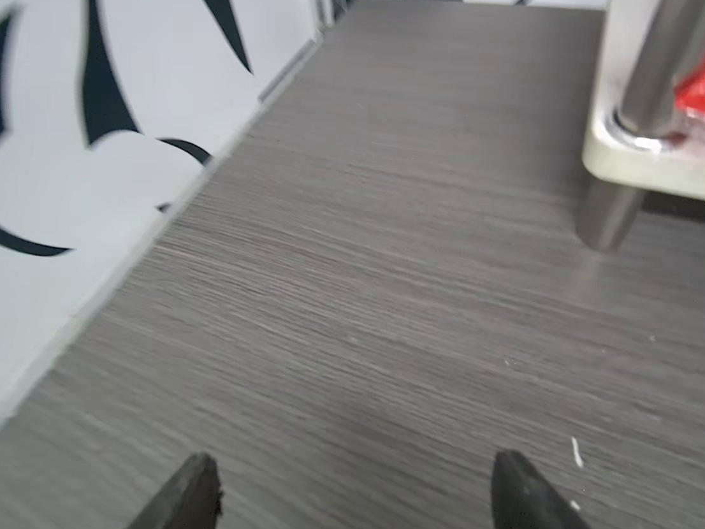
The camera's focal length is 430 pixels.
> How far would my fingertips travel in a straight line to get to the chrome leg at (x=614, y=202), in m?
0.172 meters
